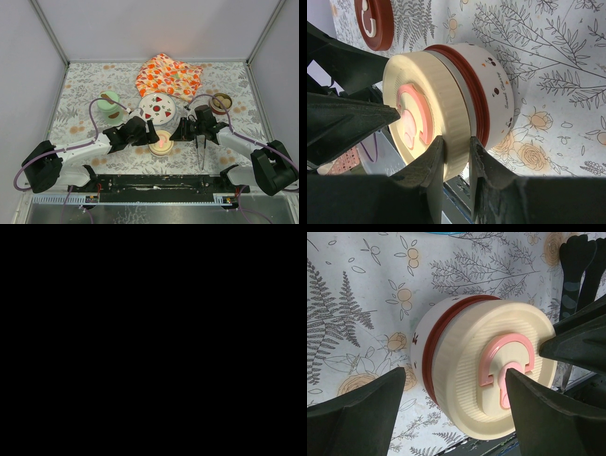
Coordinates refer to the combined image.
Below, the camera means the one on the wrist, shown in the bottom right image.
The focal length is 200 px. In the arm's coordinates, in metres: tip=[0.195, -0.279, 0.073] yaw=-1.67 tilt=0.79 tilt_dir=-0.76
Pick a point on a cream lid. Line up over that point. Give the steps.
Cream lid: at (479, 372)
Going straight down, the gripper lands at: (455, 371)
Error right in the image ≈ 0.014 m
Error up in the image ≈ 0.000 m
Image right, in the arm's axes = (cos(yaw), sin(yaw)) = (cos(-1.67), sin(-1.67)) = (-0.099, -0.995)
Image up, in the arm's axes = (-sin(yaw), cos(yaw)) = (0.995, -0.099)
Move = error right * image right + error up * image up = 0.014 * (-0.099, -0.995) + 0.000 * (0.995, -0.099) = (-0.001, -0.014) m
Target = tip + move = (0.195, -0.279) + (-0.001, -0.014) = (0.194, -0.293) m
Length of the move = sqrt((-0.001)^2 + (-0.014)^2) = 0.014 m
Lined up already (within 0.02 m)? 0.014 < 0.02, so yes
